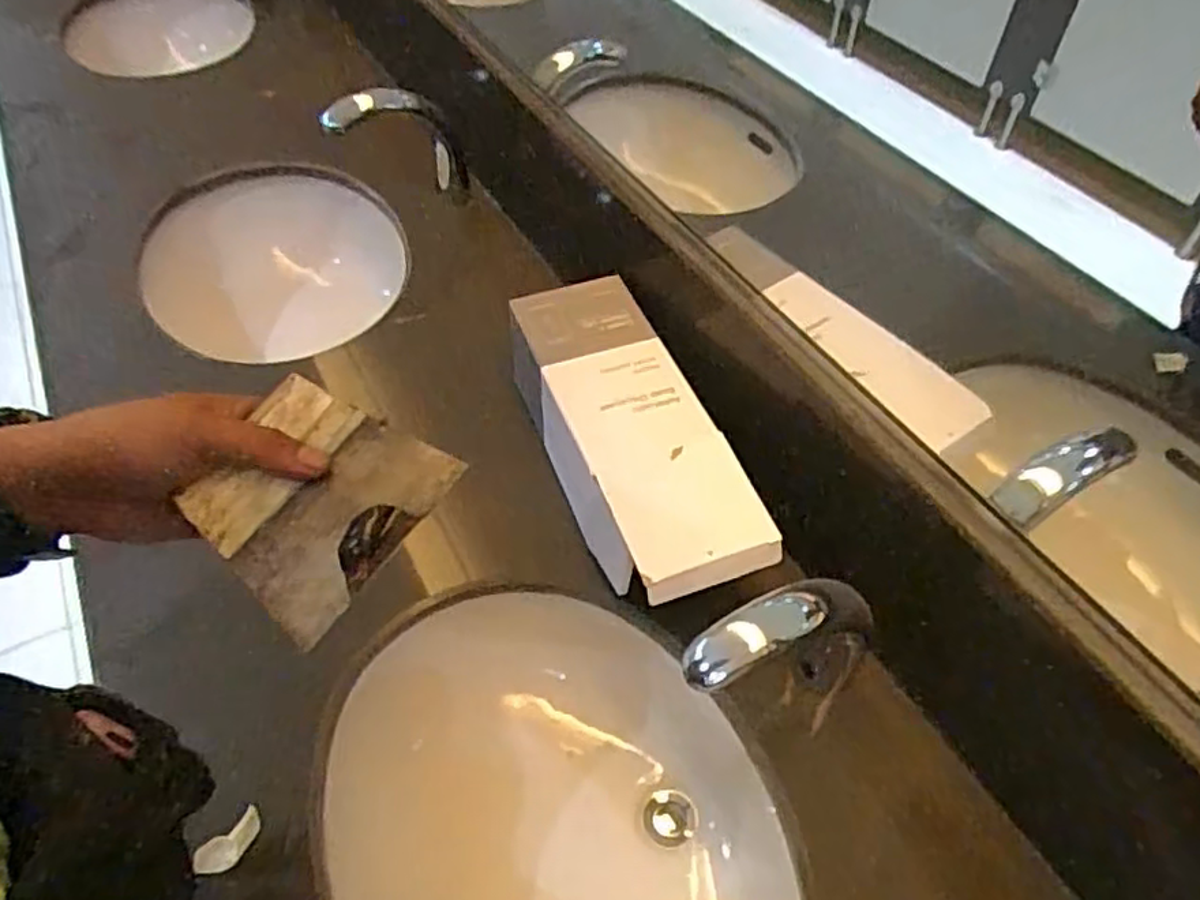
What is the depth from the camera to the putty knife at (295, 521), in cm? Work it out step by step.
Edge pixels: (463, 461), (300, 650)
Actual size parallel to the image plane ≈ 12.0 cm
Size in the image = √((463 - 300)² + (650 - 461)²) = 250 px
Focal length ≈ 820 px
Distance from the camera = focal length × actual size / size in the image = 820 × 12.0 / 250 = 39.4 cm
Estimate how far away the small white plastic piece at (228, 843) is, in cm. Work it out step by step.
Edge pixels: (194, 874), (261, 818)
Actual size parallel to the image plane ≈ 6.3 cm
Size in the image = √((261 - 194)² + (874 - 818)²) = 87 px
Distance from the camera = focal length × actual size / size in the image = 820 × 6.3 / 87 = 59.4 cm
